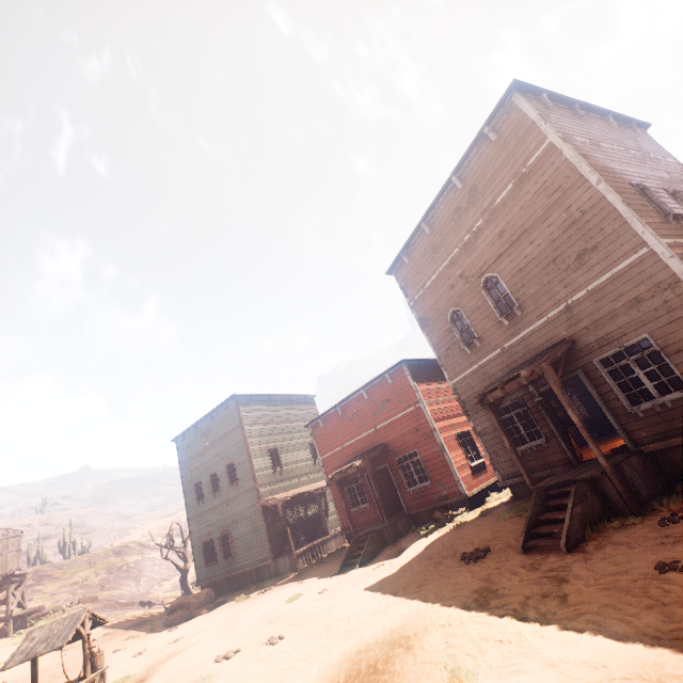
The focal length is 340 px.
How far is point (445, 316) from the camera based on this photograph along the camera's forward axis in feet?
45.5

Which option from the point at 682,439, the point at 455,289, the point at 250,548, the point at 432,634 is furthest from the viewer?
the point at 250,548

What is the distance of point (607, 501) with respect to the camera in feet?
26.1

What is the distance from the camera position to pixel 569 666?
12.6 feet

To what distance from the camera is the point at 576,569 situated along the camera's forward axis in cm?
602

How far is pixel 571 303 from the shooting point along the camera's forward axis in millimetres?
9586

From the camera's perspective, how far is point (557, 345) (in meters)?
9.57

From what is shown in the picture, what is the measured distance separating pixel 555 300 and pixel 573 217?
228cm

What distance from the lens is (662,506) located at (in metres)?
7.09

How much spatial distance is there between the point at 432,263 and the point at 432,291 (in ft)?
3.88

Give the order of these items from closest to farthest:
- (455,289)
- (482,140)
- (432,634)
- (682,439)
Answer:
1. (432,634)
2. (682,439)
3. (482,140)
4. (455,289)

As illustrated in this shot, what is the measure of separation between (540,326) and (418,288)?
18.5ft

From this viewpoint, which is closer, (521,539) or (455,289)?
(521,539)

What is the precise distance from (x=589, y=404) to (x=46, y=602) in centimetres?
4572

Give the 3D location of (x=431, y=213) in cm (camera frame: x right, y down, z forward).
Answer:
(363, -513, 1374)

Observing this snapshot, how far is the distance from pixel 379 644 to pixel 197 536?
22003mm

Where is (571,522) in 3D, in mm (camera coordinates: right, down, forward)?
(4861, 3824, 7219)

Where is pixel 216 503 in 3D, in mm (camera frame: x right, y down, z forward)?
(-8440, 10882, 22984)

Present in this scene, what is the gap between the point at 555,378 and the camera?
28.0 ft

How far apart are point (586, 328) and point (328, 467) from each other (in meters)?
14.8

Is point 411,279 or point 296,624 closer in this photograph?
point 296,624

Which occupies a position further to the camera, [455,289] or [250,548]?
[250,548]

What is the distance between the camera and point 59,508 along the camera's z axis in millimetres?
76500
